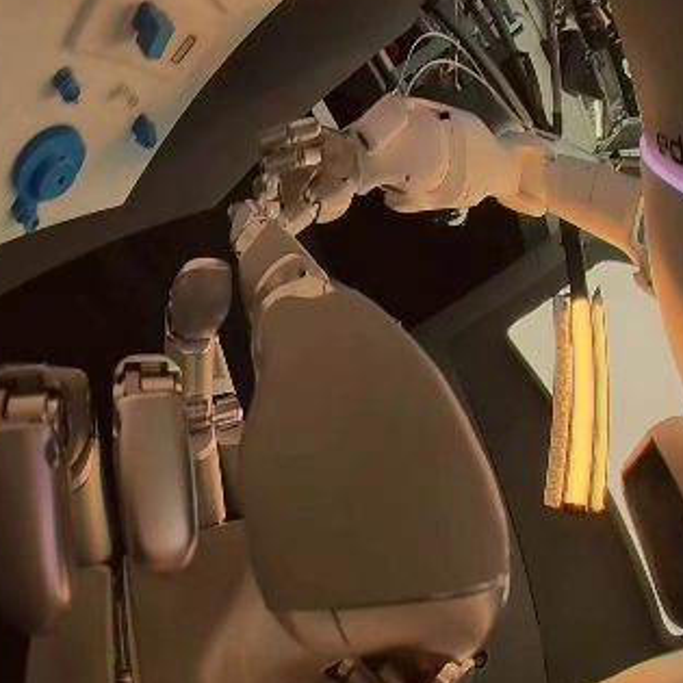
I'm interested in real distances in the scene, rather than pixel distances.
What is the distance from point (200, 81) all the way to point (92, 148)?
0.12m

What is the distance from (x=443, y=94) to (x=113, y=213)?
1.52 metres

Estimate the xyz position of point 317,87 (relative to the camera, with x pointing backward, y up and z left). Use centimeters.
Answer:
(-48.0, 38.5, 2.6)

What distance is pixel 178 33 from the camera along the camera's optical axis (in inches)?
5.44

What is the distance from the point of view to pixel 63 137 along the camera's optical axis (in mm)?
115

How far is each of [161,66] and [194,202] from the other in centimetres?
41.0

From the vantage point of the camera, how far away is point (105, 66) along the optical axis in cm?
11.3

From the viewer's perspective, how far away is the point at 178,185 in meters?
0.39

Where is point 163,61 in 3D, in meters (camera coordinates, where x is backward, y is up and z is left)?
(-0.149, 0.168, 0.119)

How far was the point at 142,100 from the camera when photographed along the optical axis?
17.1 centimetres

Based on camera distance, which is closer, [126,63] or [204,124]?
[126,63]

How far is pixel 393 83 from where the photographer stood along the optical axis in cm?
113.8

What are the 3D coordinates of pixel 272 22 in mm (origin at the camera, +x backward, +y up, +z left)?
(-218, 252, 52)

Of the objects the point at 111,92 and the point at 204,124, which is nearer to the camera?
the point at 111,92

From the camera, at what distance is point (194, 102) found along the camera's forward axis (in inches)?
9.45

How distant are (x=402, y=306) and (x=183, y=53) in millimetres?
3101

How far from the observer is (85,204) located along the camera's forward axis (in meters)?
0.21

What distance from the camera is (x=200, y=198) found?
20.88 inches

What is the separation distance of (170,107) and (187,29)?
91 mm

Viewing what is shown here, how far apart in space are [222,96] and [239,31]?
0.09m
